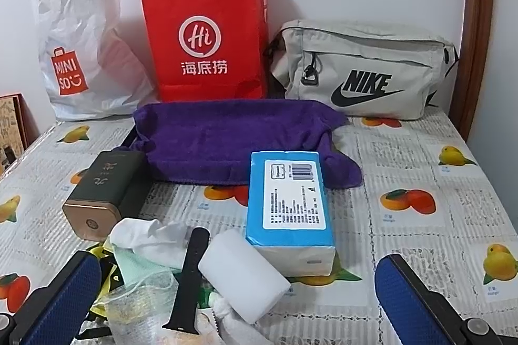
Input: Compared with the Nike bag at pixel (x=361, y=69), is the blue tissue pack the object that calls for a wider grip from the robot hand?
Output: no
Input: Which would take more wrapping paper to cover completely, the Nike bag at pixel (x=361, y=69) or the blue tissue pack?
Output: the Nike bag
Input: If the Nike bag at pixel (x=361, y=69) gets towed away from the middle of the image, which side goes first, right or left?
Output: right
